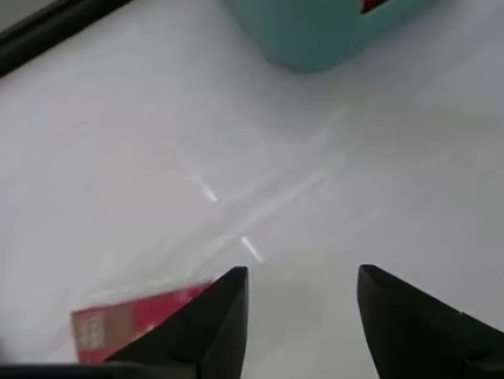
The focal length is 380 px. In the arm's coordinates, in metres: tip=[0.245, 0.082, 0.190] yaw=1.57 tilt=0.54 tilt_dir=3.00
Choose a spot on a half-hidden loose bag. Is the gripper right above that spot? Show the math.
Half-hidden loose bag: at (136, 323)
Going straight down, the gripper lands at: (268, 283)
Gap right in the image ≈ -0.091 m
Gap up in the image ≈ -0.026 m
Image right, in the arm's axes = (cos(yaw), sin(yaw)) = (cos(1.57), sin(1.57)) = (0.001, 1.000)
Image up, in the arm's axes = (-sin(yaw), cos(yaw)) = (-1.000, 0.001)
Move = gap right × image right + gap up × image up = -0.091 × (0.001, 1.000) + (-0.026) × (-1.000, 0.001) = (0.026, -0.091) m
Target = tip + move = (0.245, 0.082) + (0.026, -0.091) = (0.271, -0.009) m
Length of the move = √(0.026² + (-0.091)²) = 0.095 m
Lined up (within 0.02 m)? 0.095 ≥ 0.02, so no
